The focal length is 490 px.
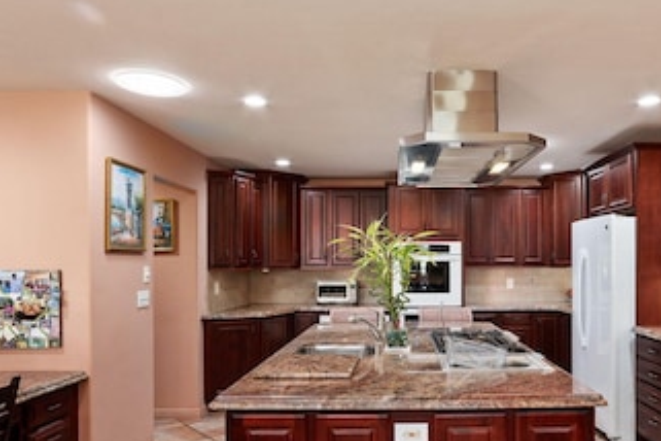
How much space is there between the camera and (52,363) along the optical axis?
319 cm

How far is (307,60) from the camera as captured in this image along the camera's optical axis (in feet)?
8.53

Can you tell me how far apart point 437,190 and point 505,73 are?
2.91 metres

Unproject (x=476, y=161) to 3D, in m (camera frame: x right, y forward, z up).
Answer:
(0.89, 2.84, 0.34)

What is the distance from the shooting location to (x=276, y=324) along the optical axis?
520 centimetres

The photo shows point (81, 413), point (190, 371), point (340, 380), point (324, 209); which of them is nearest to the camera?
point (340, 380)

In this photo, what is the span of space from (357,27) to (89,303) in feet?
7.42

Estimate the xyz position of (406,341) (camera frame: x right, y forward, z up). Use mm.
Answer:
(483, 2880, -738)

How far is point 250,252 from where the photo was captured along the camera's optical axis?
5343 millimetres

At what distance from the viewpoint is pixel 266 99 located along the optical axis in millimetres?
3264

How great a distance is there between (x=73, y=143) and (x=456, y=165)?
229 cm

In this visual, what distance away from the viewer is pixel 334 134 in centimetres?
402

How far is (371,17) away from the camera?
6.96ft

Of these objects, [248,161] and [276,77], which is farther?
[248,161]

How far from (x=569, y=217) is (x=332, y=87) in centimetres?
352

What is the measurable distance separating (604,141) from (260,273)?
13.2 feet

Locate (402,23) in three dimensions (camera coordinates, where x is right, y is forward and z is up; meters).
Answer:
(0.33, 2.15, 0.82)

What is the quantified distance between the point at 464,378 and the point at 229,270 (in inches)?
156

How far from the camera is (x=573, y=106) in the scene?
10.1 ft

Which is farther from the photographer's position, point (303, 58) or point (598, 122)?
point (598, 122)

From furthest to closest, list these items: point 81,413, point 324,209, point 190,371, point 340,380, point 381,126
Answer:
point 324,209 → point 190,371 → point 381,126 → point 81,413 → point 340,380

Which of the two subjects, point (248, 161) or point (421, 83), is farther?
point (248, 161)

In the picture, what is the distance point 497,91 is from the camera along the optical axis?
8.76 ft
